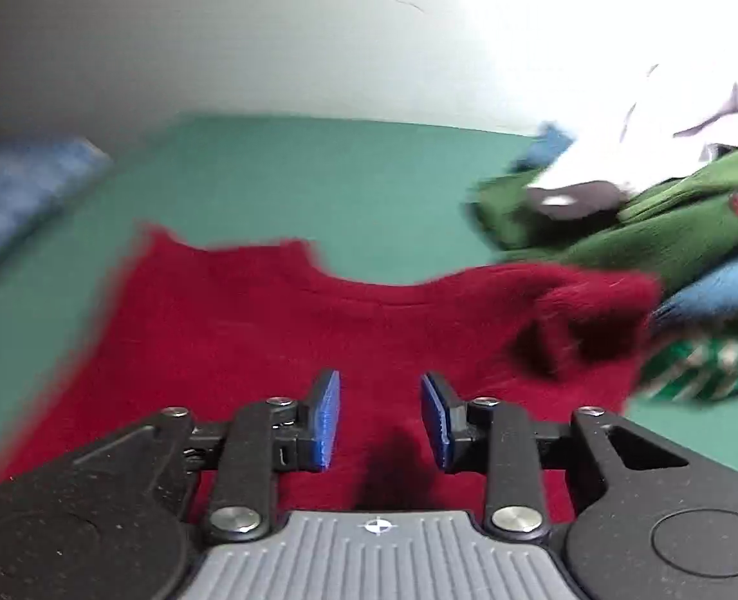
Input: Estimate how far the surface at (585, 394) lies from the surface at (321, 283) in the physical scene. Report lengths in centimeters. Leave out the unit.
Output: 15.8
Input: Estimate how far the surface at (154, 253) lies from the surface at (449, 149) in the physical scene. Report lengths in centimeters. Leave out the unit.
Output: 26.7
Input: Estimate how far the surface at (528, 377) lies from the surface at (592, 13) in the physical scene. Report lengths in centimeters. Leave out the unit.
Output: 35.4
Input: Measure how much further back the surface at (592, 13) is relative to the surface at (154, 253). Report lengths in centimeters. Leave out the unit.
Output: 5.2
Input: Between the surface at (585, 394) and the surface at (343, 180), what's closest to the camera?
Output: surface at (585, 394)
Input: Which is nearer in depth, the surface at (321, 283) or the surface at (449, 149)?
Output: surface at (321, 283)
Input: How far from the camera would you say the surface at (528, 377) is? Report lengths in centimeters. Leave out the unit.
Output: 19.9
